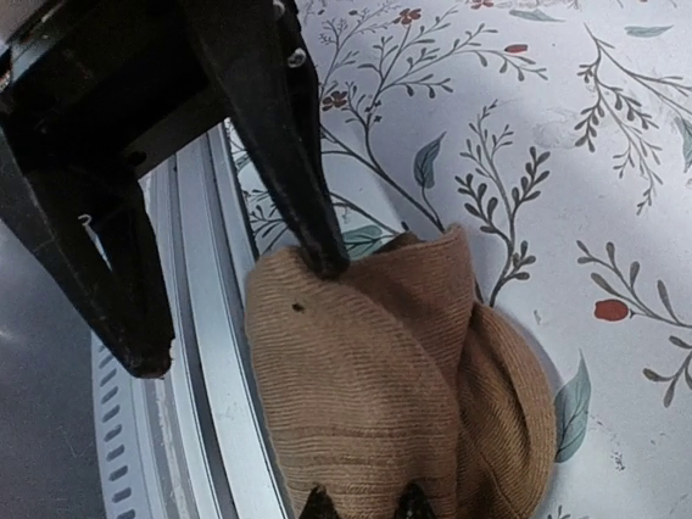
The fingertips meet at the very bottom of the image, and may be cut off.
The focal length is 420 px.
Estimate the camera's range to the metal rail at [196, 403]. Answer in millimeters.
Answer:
161 millimeters.
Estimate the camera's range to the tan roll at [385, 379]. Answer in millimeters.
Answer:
82 millimeters.
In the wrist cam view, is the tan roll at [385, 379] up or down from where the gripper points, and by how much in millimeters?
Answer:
36 millimeters up.
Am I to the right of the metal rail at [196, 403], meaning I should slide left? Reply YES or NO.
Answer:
YES.
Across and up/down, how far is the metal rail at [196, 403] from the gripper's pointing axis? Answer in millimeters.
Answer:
71 millimeters left; 25 millimeters down.
